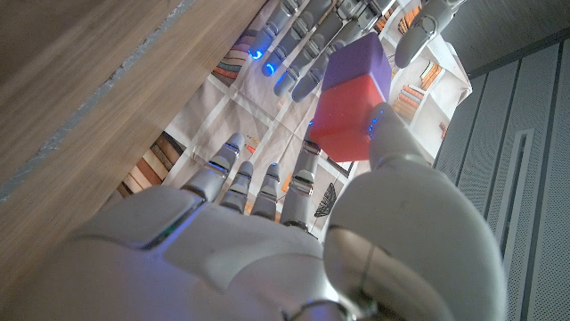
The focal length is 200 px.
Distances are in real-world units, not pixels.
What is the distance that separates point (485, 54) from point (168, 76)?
7.680ft

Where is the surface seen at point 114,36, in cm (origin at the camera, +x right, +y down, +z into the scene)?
(-18.2, -12.7, 20.9)

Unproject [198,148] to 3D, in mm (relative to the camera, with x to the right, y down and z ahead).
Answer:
(-232, -46, 512)

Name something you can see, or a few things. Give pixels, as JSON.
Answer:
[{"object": "red block", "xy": [343, 126]}, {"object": "purple block", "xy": [361, 66]}]

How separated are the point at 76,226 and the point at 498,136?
2080mm

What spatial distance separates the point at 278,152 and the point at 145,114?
1.058ft

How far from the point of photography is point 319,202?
2.025ft

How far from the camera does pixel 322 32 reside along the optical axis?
7.65 inches

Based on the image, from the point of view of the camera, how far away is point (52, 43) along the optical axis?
0.534ft

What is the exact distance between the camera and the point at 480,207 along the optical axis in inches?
47.55

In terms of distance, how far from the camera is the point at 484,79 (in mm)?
1663

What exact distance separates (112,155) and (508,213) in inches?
67.19

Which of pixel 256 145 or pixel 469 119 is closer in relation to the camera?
pixel 256 145

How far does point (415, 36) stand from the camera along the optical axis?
156 millimetres

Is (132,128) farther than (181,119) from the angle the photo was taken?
No

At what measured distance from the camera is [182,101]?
0.471m

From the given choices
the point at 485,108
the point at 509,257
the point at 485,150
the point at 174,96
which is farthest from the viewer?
the point at 485,108

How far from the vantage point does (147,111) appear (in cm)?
35.9
